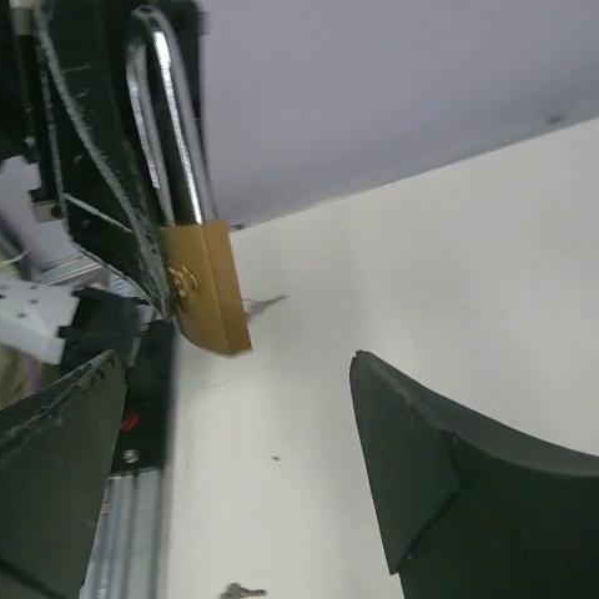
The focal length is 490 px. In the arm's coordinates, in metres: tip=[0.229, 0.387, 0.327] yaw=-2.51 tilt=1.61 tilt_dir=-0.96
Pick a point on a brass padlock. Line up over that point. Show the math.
Brass padlock: pixel (211, 317)
Going straight down, the gripper lands at: (386, 581)
Error right in the picture ≈ -0.009 m
Error up in the picture ≈ 0.019 m
Picture right, in the arm's axes = (cos(yaw), sin(yaw)) = (cos(-2.51), sin(-2.51)) = (-0.807, -0.590)
Picture up, in the arm's axes = (-sin(yaw), cos(yaw)) = (0.590, -0.807)
Move = error right * picture right + error up * picture up = -0.009 * (-0.807, -0.590) + 0.019 * (0.590, -0.807) = (0.018, -0.010) m
New position = tip + move = (0.229, 0.387) + (0.018, -0.010) = (0.247, 0.377) m
Length of the move = sqrt(0.018^2 + (-0.010)^2) = 0.021 m
Lined up to begin with (within 0.02 m)? 0.021 >= 0.02, so no
